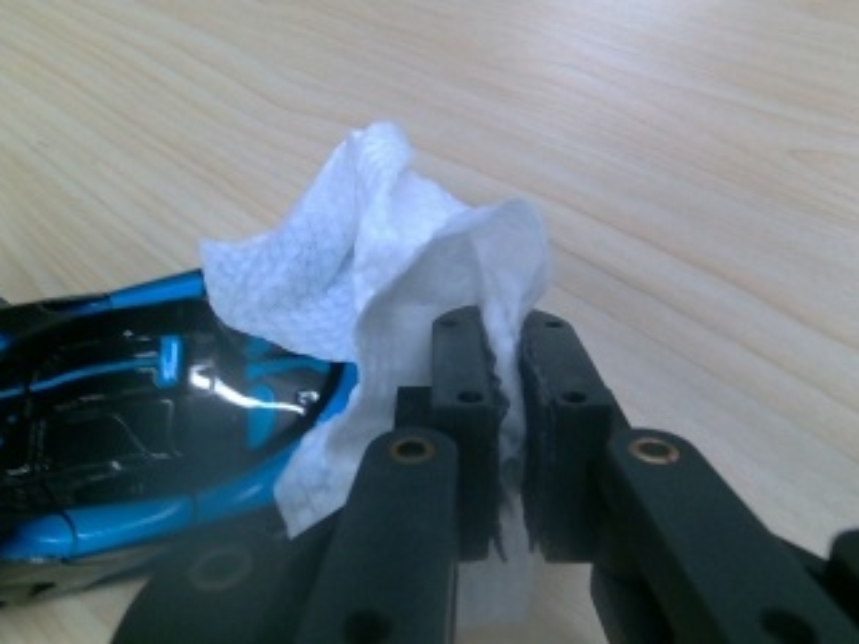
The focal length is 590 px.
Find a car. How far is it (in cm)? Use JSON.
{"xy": [95, 422], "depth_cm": 11.1}
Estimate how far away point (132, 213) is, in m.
0.19
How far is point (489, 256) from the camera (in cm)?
9.6
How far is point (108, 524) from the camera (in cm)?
11.1
